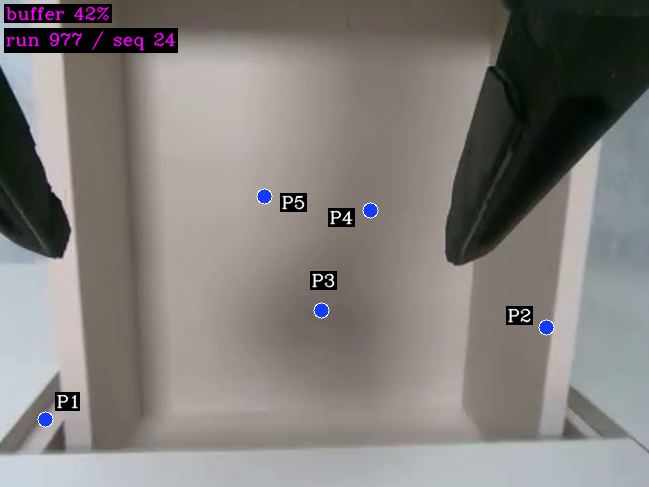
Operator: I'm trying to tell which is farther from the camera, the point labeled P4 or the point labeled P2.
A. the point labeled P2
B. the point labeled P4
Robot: B
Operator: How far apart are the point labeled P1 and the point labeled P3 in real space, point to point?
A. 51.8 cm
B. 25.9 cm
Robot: B
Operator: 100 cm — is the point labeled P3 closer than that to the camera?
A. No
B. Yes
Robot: B
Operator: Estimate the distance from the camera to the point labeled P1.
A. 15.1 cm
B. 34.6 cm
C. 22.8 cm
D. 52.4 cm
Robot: B
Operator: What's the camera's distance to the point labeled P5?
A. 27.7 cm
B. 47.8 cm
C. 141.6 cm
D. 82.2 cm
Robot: B
